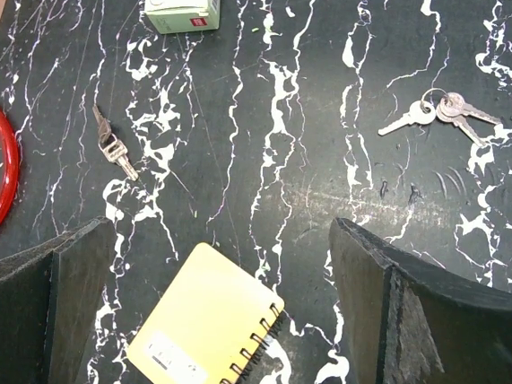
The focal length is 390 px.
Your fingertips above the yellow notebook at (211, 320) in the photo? yes
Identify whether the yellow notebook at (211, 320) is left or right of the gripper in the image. left
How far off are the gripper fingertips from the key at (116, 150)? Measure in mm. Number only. 216
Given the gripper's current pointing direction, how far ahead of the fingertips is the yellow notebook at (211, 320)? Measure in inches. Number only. 0.9
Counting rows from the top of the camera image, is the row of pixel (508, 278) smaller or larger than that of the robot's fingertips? larger
